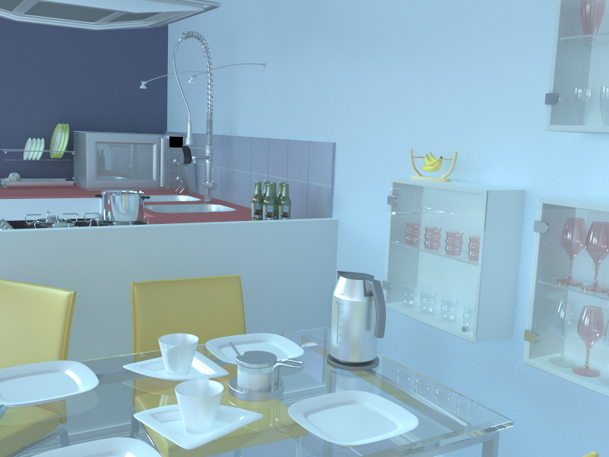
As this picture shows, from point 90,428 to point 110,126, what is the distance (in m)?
3.47

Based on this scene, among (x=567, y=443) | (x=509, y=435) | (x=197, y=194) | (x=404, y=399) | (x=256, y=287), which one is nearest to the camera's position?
(x=404, y=399)

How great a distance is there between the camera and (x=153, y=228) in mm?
2440

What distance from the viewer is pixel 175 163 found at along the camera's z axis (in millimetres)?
4320

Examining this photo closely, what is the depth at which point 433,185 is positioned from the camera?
2077mm

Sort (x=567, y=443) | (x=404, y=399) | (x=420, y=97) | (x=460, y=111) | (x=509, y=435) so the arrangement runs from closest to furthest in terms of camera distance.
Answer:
1. (x=404, y=399)
2. (x=567, y=443)
3. (x=509, y=435)
4. (x=460, y=111)
5. (x=420, y=97)

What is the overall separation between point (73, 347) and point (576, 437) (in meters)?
1.65

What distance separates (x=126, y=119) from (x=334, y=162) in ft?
7.14

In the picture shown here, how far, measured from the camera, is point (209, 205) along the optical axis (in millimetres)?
3644

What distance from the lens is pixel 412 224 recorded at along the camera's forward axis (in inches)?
85.4

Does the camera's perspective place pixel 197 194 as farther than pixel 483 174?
Yes

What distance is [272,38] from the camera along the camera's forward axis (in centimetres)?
329

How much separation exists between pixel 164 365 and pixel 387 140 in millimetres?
1328

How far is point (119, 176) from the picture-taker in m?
4.18

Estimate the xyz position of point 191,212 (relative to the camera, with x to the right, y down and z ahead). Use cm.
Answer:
(-55, -8, 327)

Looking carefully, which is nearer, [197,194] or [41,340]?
[41,340]

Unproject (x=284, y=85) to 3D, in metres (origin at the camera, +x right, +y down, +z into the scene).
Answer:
(-0.09, -0.68, 3.20)

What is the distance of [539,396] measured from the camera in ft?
6.38

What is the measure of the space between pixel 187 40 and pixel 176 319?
8.84ft

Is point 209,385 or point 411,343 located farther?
point 411,343

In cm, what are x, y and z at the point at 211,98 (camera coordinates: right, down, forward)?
(-55, -76, 397)

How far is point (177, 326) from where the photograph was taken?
6.70 feet

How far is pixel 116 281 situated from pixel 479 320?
1266mm
